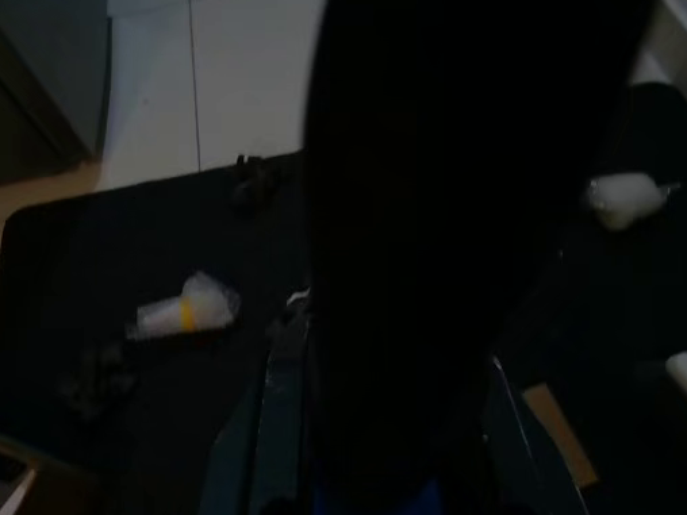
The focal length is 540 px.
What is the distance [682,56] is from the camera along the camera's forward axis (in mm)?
925

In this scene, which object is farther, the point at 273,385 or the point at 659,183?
the point at 659,183

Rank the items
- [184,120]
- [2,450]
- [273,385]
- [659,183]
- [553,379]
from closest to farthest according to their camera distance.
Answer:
[273,385]
[2,450]
[553,379]
[659,183]
[184,120]

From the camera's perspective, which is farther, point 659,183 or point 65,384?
point 659,183

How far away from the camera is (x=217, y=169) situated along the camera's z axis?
95.0cm

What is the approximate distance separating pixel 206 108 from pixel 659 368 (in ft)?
2.825

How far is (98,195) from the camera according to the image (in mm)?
947

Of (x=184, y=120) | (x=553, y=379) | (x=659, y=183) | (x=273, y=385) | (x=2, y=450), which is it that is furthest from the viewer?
(x=184, y=120)

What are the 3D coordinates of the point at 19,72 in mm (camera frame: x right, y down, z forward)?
(-477, -273, 782)

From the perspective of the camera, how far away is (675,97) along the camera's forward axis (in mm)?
941

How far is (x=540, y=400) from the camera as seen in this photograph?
70.1 centimetres

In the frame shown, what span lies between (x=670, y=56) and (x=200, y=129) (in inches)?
33.44

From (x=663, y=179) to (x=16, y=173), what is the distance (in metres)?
1.104

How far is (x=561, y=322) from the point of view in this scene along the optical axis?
75.3 cm

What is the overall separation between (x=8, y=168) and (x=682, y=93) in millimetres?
1187

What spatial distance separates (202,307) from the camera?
754 mm

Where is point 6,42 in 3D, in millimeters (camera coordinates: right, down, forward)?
(-473, -301, 744)

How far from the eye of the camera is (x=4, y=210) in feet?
3.143

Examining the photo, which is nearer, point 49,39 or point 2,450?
point 2,450

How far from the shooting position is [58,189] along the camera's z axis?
969 mm

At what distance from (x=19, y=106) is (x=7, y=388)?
1.424ft

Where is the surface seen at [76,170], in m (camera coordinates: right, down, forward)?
(-0.494, -0.160, 0.987)

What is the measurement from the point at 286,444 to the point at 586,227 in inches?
33.38
